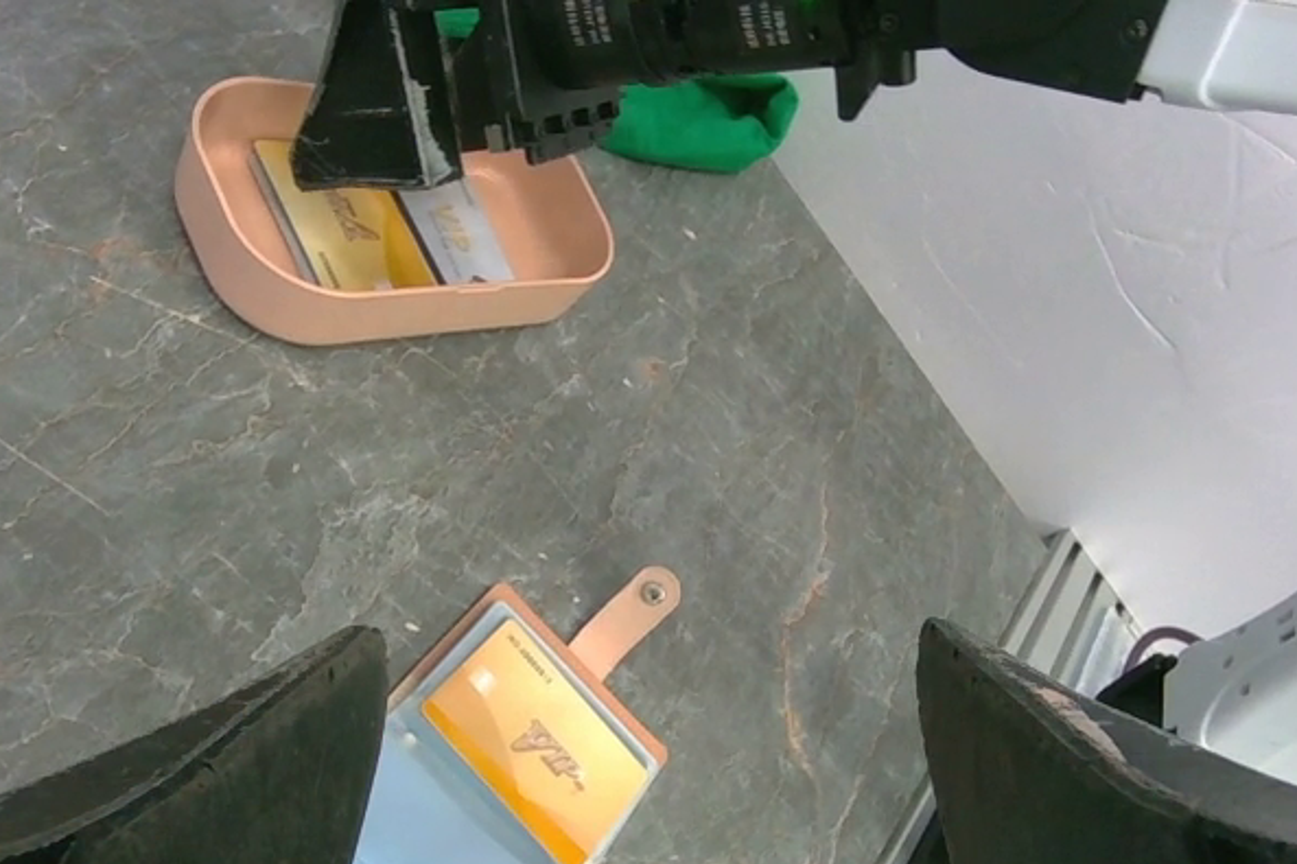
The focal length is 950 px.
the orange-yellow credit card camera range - 35.5 cm.
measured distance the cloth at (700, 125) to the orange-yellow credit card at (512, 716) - 41.1 cm.
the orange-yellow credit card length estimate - 8.6 cm.
